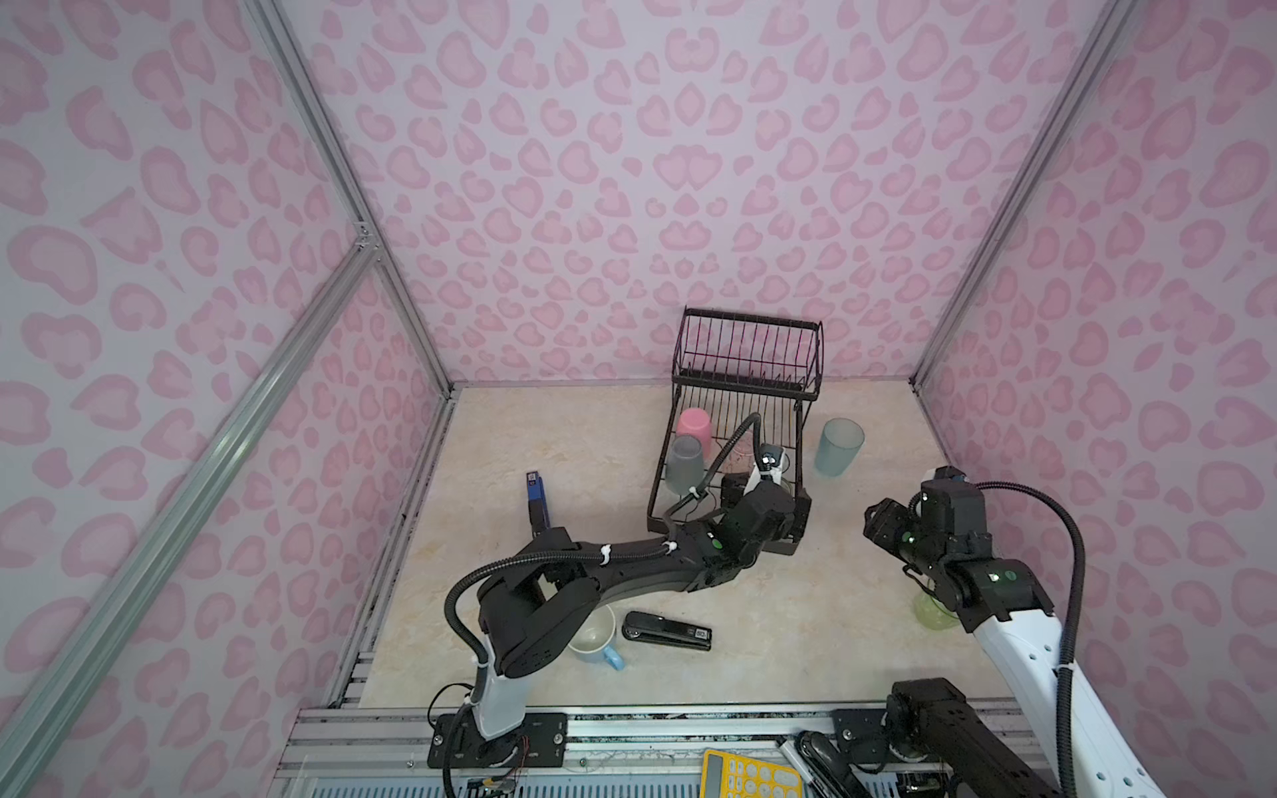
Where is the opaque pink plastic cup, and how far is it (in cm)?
(696, 421), 98.9 cm
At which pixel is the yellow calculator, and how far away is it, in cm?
(718, 768), 70.9 cm
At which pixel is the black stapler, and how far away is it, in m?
(638, 625), 0.806 m
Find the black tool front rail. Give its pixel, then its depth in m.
(828, 768), 0.679 m
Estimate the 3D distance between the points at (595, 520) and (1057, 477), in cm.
82.9
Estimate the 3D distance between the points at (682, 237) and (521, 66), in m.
0.383
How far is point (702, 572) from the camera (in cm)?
60.8
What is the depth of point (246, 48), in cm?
67.9
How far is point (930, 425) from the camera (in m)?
1.199
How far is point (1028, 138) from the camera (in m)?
0.845
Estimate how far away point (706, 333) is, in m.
1.226
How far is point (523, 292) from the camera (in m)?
1.068
